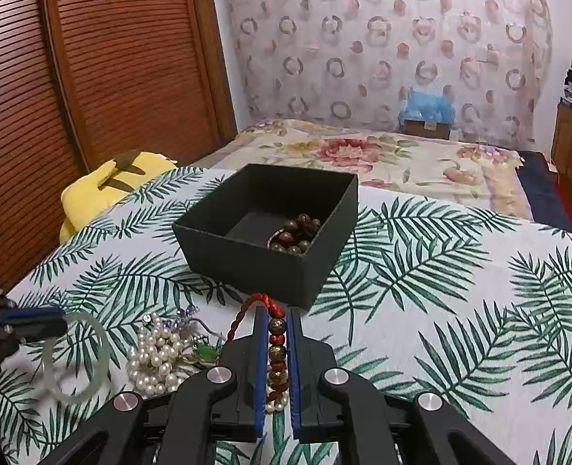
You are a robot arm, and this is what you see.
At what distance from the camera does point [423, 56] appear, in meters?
1.595 m

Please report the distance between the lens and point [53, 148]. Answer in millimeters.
720 mm

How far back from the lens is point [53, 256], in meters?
0.347 m

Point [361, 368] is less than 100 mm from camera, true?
No

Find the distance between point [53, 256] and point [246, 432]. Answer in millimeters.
438 mm

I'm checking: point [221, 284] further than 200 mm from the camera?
Yes

